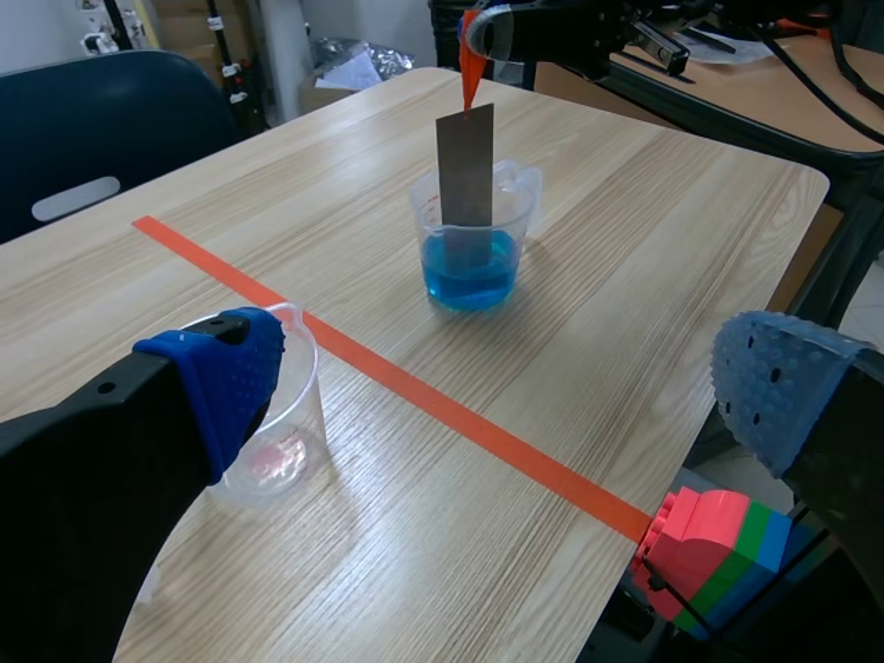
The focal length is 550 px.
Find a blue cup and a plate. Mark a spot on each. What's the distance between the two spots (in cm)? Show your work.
Blue cup: pixel (473, 249), depth ≈ 39.3 cm
Plate: pixel (466, 171), depth ≈ 38.9 cm
Offset in the image plane ≈ 5.5 cm
Depth offset = 39.3 − 38.9 = 0.4 cm
Total distance = √(offset in the image plane² + depth offset²) = √(5.5² + 0.4²) = 5.5 cm
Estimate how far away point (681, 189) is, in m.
0.583
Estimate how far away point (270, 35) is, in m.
2.225
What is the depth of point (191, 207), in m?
0.556
